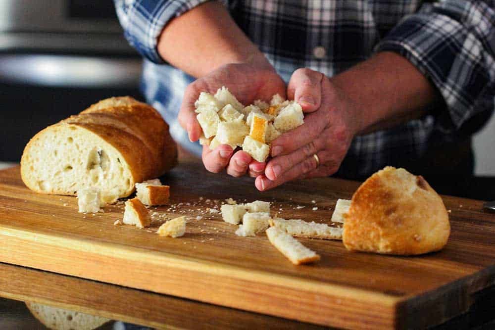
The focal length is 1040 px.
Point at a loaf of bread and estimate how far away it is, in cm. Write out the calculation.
Pixel: (99, 151)
Edge pixels: (21, 169), (169, 135)
Span in the image = √((169 − 21)² + (169 − 135)²) = 152 px
True span ≈ 15.5 cm
Distance from the camera = focal length × true span / span in the image = 1040 × 15.5 / 152 = 106.1 cm
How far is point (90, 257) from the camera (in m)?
0.89
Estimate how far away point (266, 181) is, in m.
1.01
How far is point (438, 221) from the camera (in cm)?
88.9
